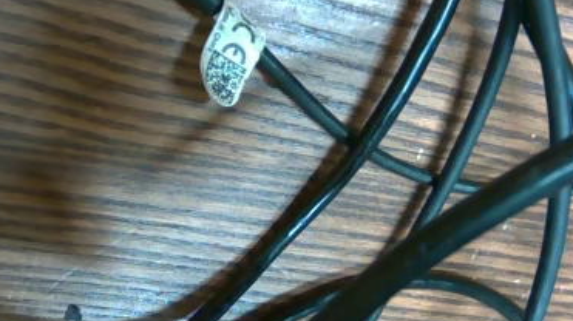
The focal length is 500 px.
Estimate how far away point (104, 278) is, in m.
0.119
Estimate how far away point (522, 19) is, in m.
0.102
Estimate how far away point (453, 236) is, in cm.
6.3
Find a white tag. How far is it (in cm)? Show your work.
Position in the image: (235, 43)
Opposite edges: (211, 97), (246, 19)
Apparent size = sqrt((246 - 211)^2 + (97 - 19)^2) = 85 px
Physical size ≈ 1.6 cm
Distance from the camera = focal length * physical size / apparent size = 500 * 1.6 / 85 = 9.4 cm
